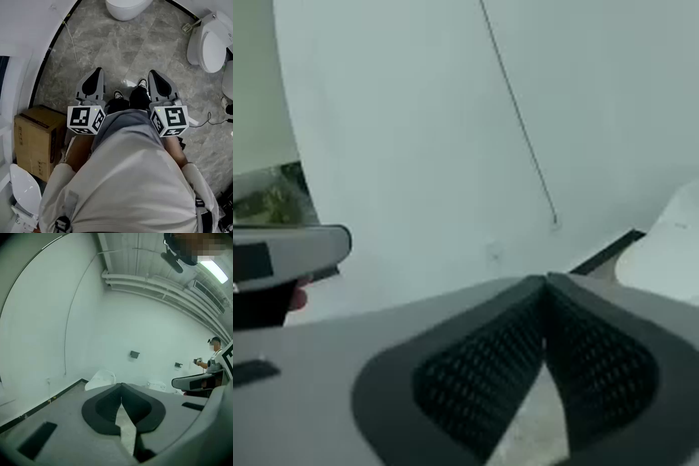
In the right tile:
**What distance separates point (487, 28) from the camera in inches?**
41

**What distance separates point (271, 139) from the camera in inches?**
39

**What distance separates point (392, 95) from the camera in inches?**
40

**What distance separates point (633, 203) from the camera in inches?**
65

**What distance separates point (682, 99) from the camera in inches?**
42

